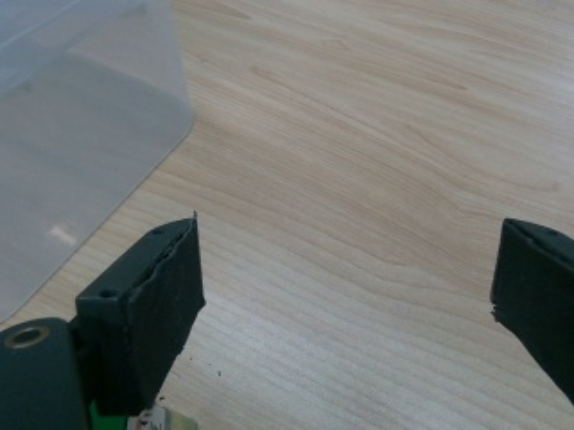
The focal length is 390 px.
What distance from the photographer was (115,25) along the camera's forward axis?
0.16 m

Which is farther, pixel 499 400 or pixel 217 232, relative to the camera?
pixel 217 232

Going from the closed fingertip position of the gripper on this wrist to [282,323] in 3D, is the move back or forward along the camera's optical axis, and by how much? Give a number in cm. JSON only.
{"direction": "forward", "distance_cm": 7.0}

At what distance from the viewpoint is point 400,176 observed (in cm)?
22.7

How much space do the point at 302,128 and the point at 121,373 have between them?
0.662ft

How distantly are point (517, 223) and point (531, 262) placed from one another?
0.01 meters

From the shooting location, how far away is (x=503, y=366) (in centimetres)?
16.9

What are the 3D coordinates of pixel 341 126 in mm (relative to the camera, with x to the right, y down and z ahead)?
(36, -57, 249)

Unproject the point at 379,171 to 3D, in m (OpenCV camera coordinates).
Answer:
(0.055, -0.026, 0.229)

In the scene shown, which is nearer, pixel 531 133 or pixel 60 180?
pixel 60 180

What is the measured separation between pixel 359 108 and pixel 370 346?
15.6cm

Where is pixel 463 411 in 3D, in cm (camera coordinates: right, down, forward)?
(7.5, 8.3, 16.0)

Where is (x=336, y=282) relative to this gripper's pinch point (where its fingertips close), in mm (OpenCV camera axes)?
(8, 27, 80)

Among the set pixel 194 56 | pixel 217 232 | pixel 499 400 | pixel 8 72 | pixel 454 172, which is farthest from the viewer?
pixel 194 56

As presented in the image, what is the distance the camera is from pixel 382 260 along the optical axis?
19.8cm

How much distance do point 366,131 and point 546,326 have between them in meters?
0.19

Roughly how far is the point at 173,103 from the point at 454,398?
204 millimetres

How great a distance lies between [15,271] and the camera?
0.581 ft

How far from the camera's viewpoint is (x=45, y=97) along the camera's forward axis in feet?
0.50

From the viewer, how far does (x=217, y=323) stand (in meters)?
0.18

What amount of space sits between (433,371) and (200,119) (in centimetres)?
19.7

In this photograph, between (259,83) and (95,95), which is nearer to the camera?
(95,95)

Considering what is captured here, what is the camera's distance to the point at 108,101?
179mm

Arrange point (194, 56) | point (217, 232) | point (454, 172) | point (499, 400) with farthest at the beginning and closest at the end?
point (194, 56) > point (454, 172) > point (217, 232) > point (499, 400)

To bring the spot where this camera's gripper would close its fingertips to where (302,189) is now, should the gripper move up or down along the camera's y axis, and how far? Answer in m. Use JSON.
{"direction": "up", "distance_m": 0.021}

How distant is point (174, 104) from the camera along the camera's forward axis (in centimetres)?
22.3

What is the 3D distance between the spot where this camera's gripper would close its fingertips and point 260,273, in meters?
0.09
